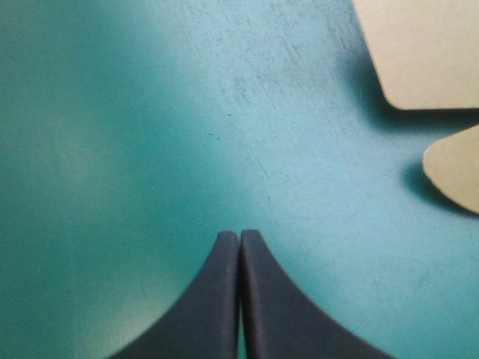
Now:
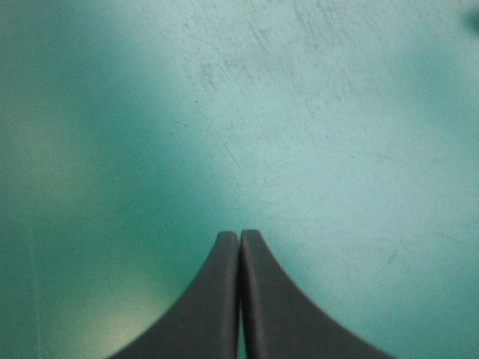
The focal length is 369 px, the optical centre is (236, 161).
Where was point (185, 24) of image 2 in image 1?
[221, 38]
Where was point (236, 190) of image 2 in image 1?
[266, 203]
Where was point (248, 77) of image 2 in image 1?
[281, 92]
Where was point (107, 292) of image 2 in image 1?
[140, 298]
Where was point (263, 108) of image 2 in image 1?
[295, 123]
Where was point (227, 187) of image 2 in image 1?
[258, 200]
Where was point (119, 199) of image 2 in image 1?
[153, 208]
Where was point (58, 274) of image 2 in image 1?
[94, 277]
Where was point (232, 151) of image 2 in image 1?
[263, 165]
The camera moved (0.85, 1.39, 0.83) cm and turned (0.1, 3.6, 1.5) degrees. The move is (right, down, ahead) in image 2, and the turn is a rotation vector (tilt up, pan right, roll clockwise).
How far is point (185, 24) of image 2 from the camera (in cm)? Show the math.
Match in image 1: (221, 38)
Lens distortion: small
Corrected for the turn = (221, 38) rotated by (-0.1, -3.6, -1.5) degrees = (194, 39)
Disparity in y = 39 - 24 = 15 px
Pixels from centre = 39 - 161 = -122 px
Depth = (focal length * move down - pixels from centre * move ahead) / disparity = (369 * 1.39 - (-122) * 0.83) / 15 = (512.91 - (-101.26)) / 15 = 614.17 / 15 = 40.9 cm
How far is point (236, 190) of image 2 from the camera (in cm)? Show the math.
Match in image 1: (266, 203)
Lens distortion: small
Corrected for the turn = (266, 203) rotated by (-0.1, -3.6, -1.5) degrees = (244, 203)
Disparity in y = 203 - 190 = 13 px
Pixels from centre = 203 - 161 = 42 px
Depth = (focal length * move down - pixels from centre * move ahead) / disparity = (369 * 1.39 - 42 * 0.83) / 13 = (512.91 - 34.86) / 13 = 478.05 / 13 = 36.8 cm
